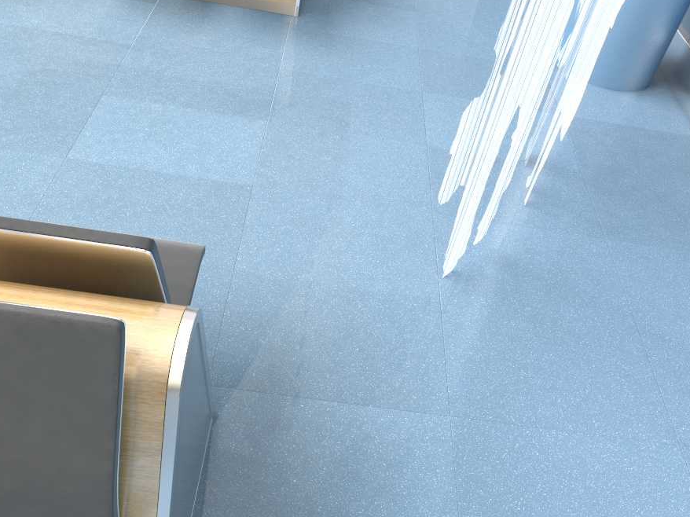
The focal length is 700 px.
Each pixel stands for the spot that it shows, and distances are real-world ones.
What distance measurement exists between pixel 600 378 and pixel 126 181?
1.87 m

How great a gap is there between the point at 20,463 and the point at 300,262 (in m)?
1.46

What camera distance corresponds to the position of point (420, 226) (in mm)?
2772

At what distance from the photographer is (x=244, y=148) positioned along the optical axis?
2.97 metres

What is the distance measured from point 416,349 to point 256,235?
739mm

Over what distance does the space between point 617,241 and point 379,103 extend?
1295 mm

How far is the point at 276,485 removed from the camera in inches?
73.9

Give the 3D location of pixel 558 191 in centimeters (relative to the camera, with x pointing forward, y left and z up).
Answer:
(311, -95, 30)

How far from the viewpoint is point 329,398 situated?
2105mm

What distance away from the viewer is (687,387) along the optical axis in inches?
93.4

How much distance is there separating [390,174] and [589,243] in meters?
0.87

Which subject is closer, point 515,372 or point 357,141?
point 515,372

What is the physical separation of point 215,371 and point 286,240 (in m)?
0.65

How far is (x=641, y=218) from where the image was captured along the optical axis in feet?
10.0

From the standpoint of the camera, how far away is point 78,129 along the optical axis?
2.88 m

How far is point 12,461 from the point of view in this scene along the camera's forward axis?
3.72 ft

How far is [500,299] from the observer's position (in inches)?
99.9

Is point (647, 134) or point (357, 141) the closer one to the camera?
point (357, 141)

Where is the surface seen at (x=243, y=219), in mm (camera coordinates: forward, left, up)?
(2636, 385, 147)

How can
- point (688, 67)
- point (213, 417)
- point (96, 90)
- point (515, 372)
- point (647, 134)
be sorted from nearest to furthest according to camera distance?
point (213, 417)
point (515, 372)
point (96, 90)
point (647, 134)
point (688, 67)

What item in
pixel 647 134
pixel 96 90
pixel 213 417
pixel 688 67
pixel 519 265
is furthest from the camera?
pixel 688 67

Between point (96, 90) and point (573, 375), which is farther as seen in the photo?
point (96, 90)

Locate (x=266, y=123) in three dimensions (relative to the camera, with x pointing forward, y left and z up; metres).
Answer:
(3.13, 0.36, 0.61)
